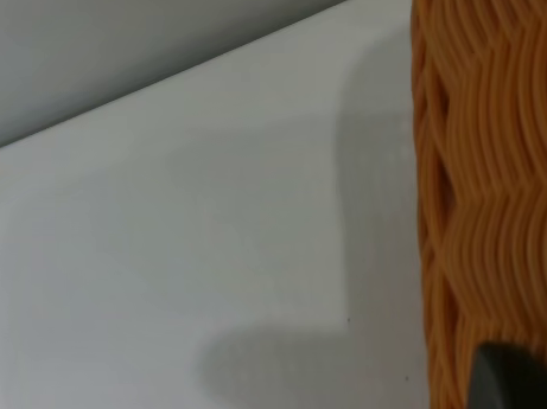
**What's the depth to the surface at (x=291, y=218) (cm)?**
31.8 cm.

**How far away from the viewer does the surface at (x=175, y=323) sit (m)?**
0.306 m.

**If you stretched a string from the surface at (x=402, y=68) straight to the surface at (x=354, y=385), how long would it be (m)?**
0.147 m.

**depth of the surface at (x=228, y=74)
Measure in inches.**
13.7 in.

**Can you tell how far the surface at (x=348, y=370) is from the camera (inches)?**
11.5 in.

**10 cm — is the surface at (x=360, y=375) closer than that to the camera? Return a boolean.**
False

